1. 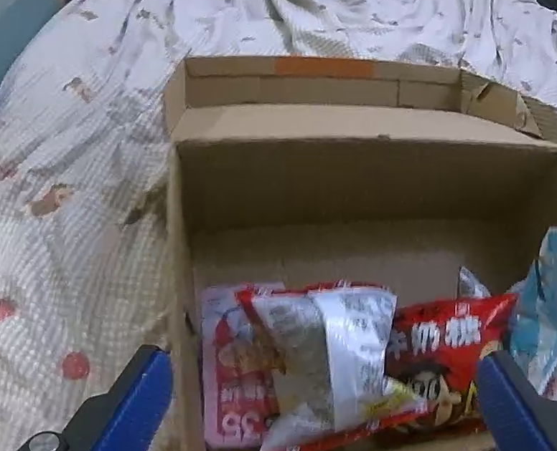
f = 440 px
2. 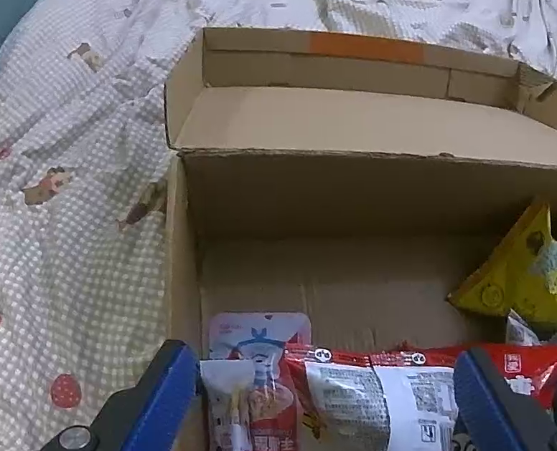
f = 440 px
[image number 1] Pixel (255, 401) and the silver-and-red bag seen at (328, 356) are 0.07 metres apart.
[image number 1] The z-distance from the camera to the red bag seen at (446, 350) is 0.24 metres.
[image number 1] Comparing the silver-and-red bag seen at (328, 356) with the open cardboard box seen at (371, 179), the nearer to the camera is the silver-and-red bag.
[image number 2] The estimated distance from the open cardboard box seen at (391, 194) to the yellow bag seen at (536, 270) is 0.10 metres.
